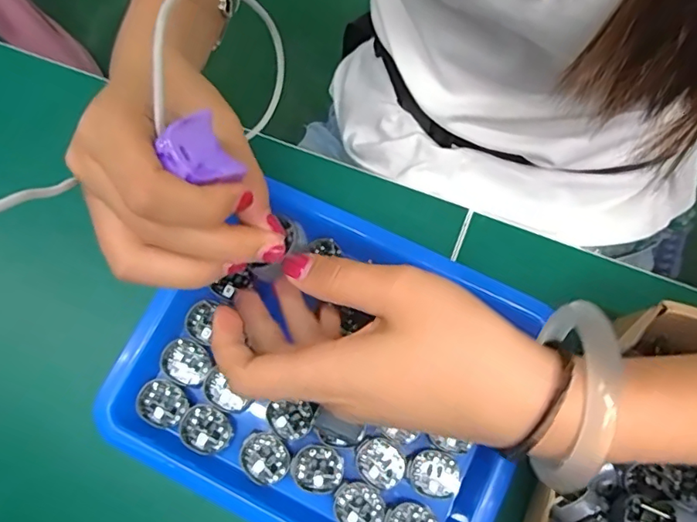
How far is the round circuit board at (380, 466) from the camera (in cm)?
28.9
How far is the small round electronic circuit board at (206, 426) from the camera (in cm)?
29.3
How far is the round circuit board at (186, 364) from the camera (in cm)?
30.3
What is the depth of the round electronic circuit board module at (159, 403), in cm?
29.7
